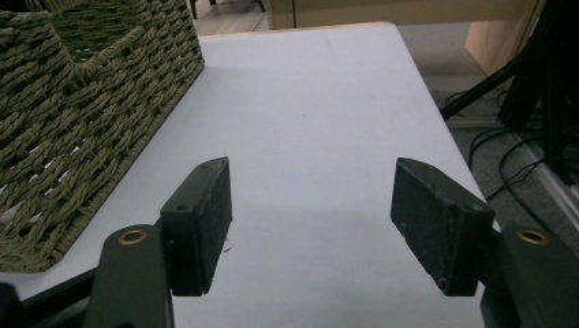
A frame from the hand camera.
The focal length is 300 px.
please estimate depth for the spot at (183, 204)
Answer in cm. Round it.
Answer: Close to 7 centimetres.
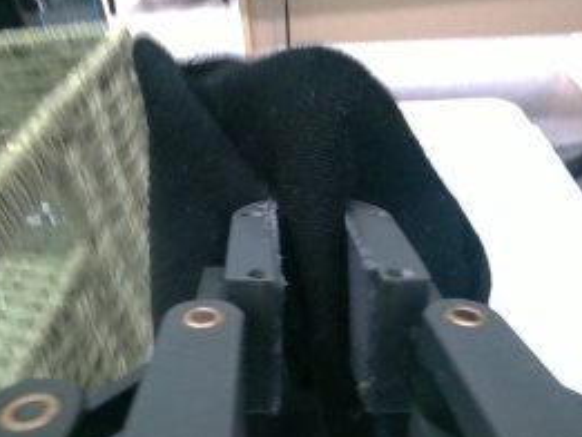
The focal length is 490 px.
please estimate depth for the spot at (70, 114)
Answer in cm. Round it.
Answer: Close to 15 centimetres.
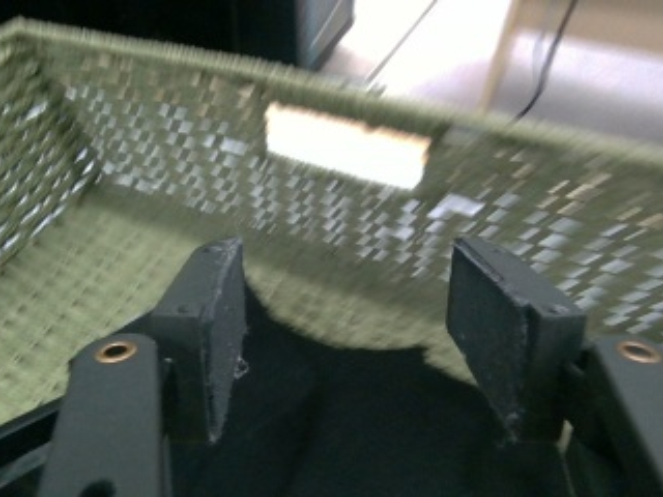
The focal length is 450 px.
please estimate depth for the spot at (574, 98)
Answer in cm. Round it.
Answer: Close to 158 centimetres.
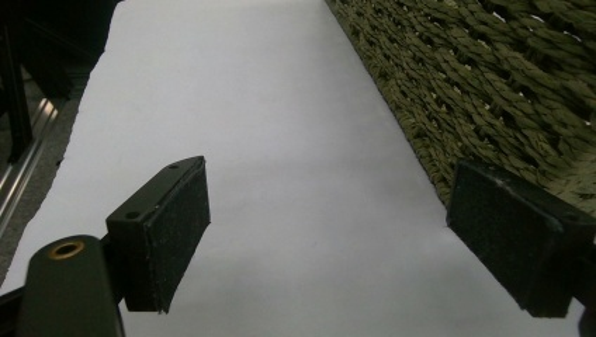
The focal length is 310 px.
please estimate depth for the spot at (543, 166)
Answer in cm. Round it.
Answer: Close to 9 centimetres.
